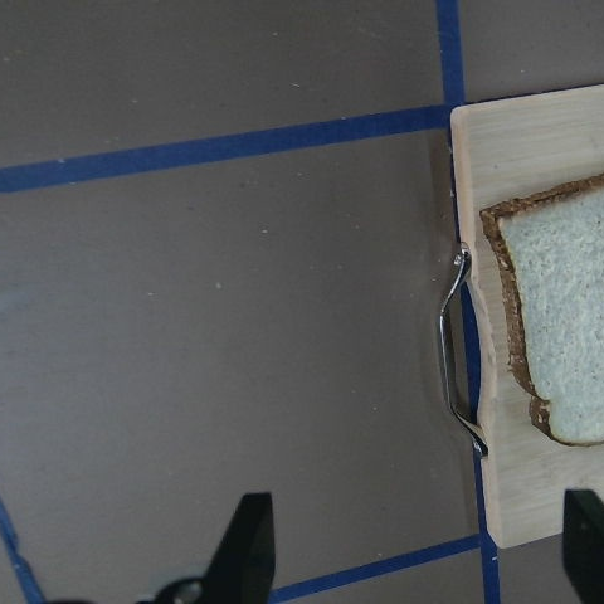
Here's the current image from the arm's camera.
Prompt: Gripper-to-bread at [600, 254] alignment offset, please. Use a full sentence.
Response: Relative to where the gripper currently aims, the bread lies 9.5cm right and 6.7cm up.

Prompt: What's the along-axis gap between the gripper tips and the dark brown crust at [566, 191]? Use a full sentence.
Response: The remaining forward travel before the fingers are even with the dark brown crust at [566, 191] is 11.6cm.

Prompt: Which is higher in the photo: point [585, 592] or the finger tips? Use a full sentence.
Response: The finger tips are higher in the photo.

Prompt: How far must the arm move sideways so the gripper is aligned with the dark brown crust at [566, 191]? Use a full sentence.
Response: Lining my fingers up with the dark brown crust at [566, 191] takes a sideways move of 7.6cm right.

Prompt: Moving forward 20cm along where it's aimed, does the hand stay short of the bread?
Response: No

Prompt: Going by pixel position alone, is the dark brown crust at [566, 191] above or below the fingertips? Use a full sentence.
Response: The dark brown crust at [566, 191] appears above the fingertips in the camera image.

